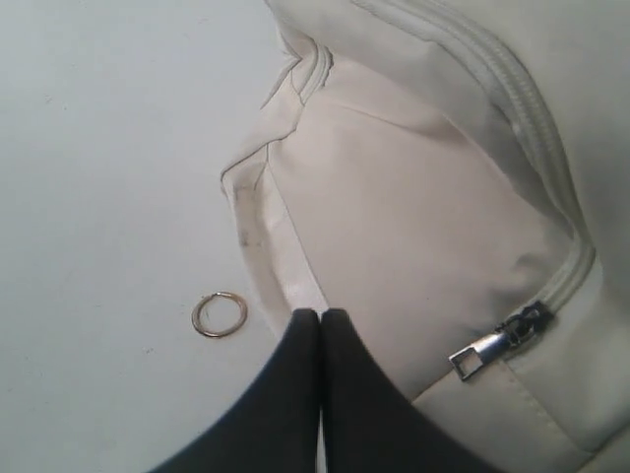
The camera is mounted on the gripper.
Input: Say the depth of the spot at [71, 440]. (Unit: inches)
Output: 8.7
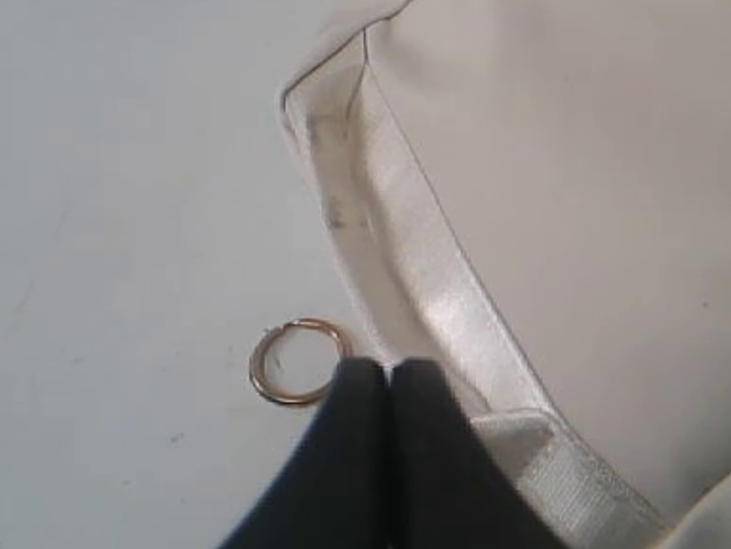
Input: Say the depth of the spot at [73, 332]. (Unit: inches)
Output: 11.6
